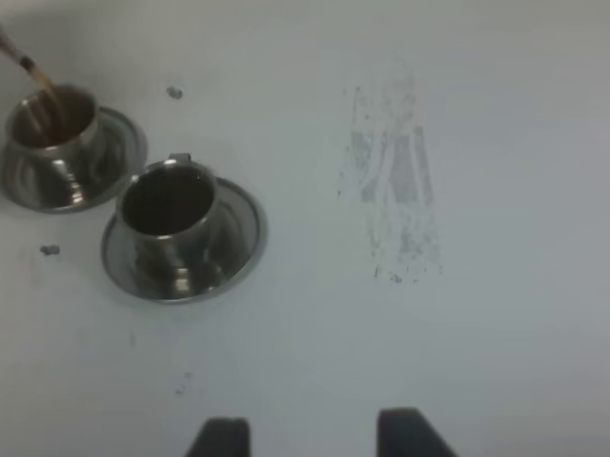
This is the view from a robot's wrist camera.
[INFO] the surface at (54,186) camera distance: 19.9 inches
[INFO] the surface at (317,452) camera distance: 15.3 inches
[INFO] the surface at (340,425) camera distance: 15.6 inches
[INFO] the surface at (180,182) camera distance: 18.3 inches
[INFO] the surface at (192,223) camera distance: 17.6 inches
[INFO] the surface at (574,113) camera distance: 20.5 inches
